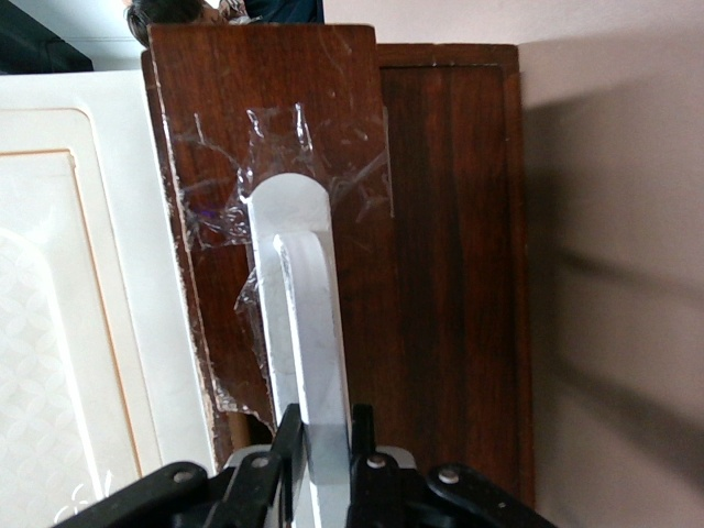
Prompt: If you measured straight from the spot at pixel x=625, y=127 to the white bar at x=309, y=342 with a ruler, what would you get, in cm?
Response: ~17.5 centimetres

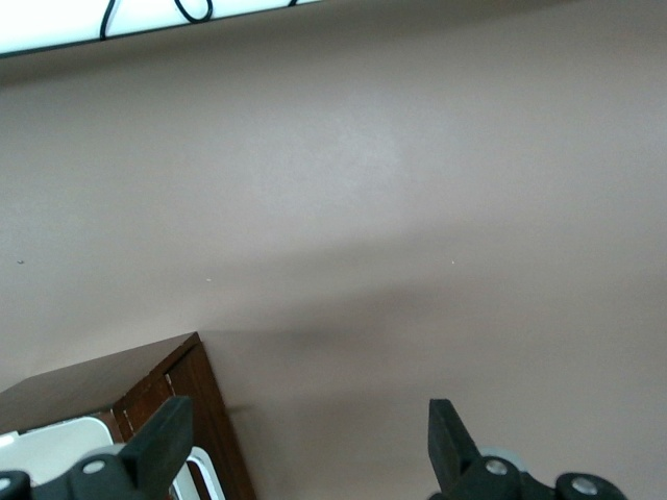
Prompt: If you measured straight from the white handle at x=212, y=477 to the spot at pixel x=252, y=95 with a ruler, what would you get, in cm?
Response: ~45.1 centimetres

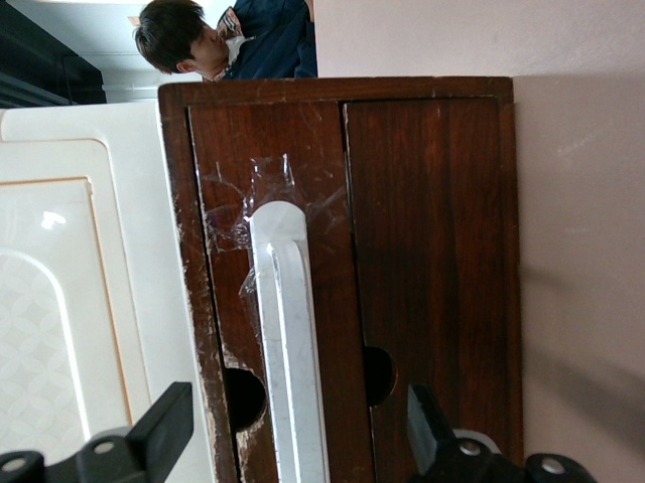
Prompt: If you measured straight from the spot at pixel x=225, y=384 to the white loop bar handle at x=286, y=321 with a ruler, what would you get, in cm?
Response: ~6.9 centimetres

